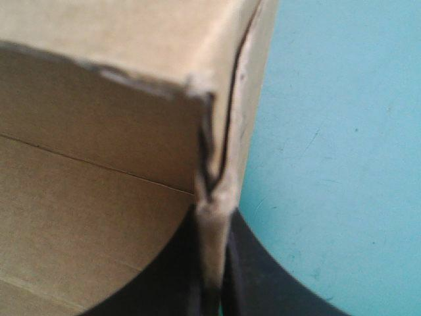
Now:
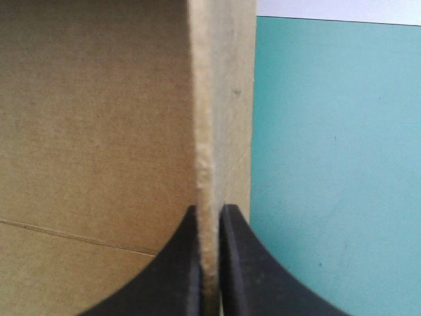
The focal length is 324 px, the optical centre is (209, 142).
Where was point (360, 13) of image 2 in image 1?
out of view
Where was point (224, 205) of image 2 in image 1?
moved
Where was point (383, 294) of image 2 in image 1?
out of view
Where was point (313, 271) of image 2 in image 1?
[344, 139]
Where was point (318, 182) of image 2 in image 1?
[361, 25]
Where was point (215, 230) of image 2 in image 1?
moved
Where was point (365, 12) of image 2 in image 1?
out of view
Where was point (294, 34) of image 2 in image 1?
out of view
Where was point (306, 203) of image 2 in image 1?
[342, 54]
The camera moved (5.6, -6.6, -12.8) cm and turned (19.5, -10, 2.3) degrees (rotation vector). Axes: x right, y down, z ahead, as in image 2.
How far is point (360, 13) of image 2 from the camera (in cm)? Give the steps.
In image 1: out of view, so can't triangulate
Depth by eye ~ 54.5 cm
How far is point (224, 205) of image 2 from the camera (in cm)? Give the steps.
In image 1: it moved, so can't triangulate
Depth by eye ~ 11.3 cm
